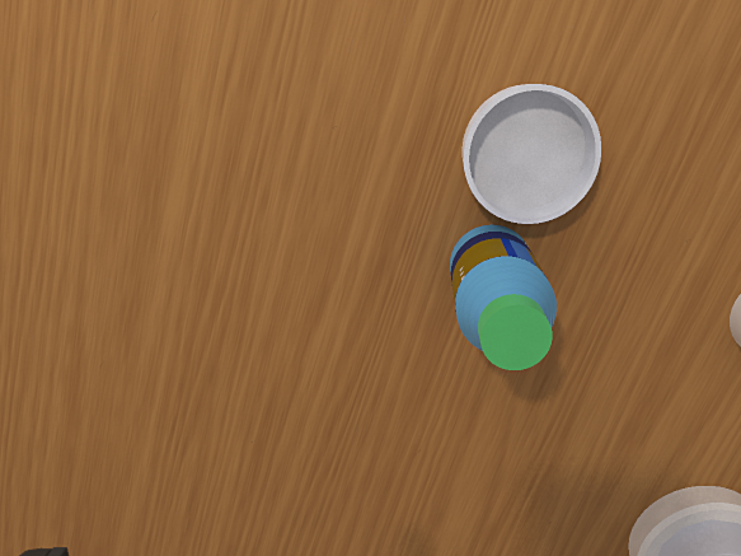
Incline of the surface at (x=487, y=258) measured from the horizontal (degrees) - 90°
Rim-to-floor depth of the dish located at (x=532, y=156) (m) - 0.019 m
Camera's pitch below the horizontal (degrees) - 71°
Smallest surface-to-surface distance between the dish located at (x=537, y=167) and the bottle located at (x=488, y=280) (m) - 0.008 m
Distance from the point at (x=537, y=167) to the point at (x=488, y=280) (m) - 0.089 m
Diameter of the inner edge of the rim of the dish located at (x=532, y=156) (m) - 0.063 m
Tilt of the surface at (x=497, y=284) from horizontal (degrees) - 64°
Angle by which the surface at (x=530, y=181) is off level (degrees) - 0°
